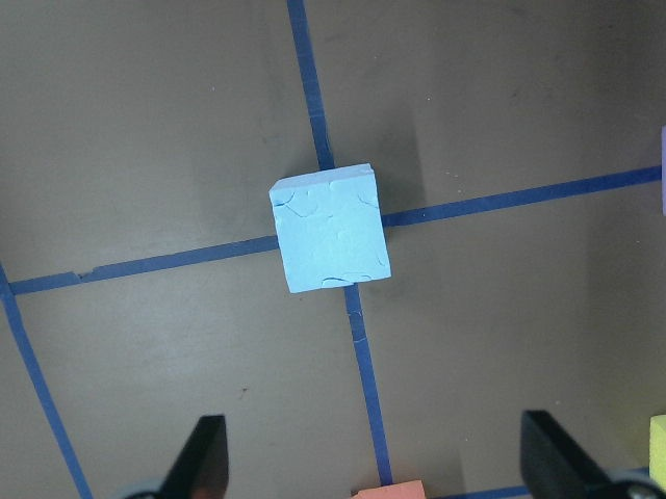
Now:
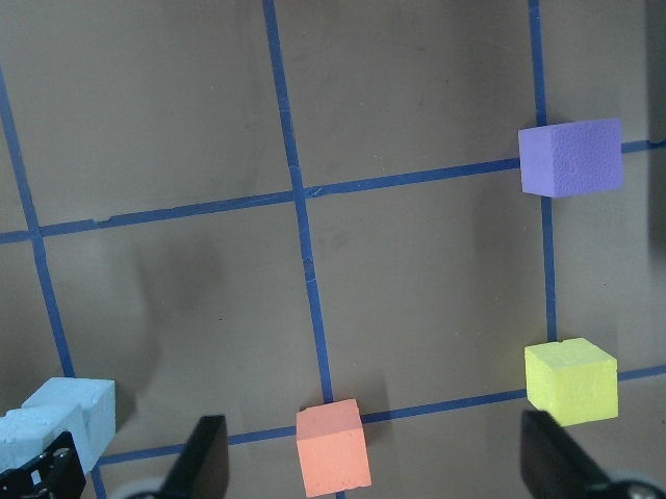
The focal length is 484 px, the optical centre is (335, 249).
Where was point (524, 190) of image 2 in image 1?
[664, 211]
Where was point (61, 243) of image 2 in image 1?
[38, 303]
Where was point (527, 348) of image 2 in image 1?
[653, 419]
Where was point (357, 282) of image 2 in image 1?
[423, 341]
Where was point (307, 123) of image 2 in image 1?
[349, 131]
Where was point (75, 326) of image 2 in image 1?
[67, 400]
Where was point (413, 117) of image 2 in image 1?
[504, 115]
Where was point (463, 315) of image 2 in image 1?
[568, 379]
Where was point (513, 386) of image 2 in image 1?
[631, 464]
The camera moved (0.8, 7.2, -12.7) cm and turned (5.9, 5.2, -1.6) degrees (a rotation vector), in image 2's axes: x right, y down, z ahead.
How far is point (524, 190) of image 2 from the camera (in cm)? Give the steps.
In image 1: (664, 211)
Lens distortion: small
Without the rotation = (664, 211) rotated by (-5.9, -5.2, 1.6) degrees = (603, 270)
Shift in y = 270 - 190 = 80 px
Pixels from centre = 270 - 249 = 21 px
Depth = (focal length * move down - pixels from centre * move ahead) / shift = (484 * 7.2 - 21 * (-12.7)) / 80 = (3484.8 - (-266.7)) / 80 = 3751.5 / 80 = 46.9 cm
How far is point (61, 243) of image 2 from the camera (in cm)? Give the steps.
In image 1: (38, 303)
Lens distortion: small
Without the rotation = (38, 303) rotated by (-5.9, -5.2, 1.6) degrees = (-34, 350)
Shift in y = 350 - 243 = 107 px
Pixels from centre = 350 - 249 = 101 px
Depth = (focal length * move down - pixels from centre * move ahead) / shift = (484 * 7.2 - 101 * (-12.7)) / 107 = (3484.8 - (-1282.7)) / 107 = 4767.5 / 107 = 44.6 cm
